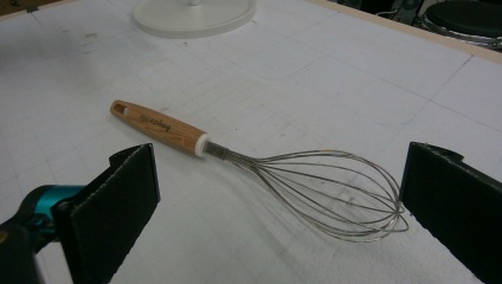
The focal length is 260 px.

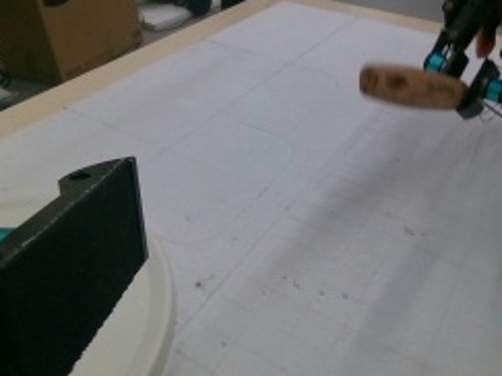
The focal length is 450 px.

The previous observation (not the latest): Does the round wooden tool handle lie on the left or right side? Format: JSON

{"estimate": "left"}

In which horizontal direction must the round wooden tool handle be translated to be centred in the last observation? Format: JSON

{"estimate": "left"}

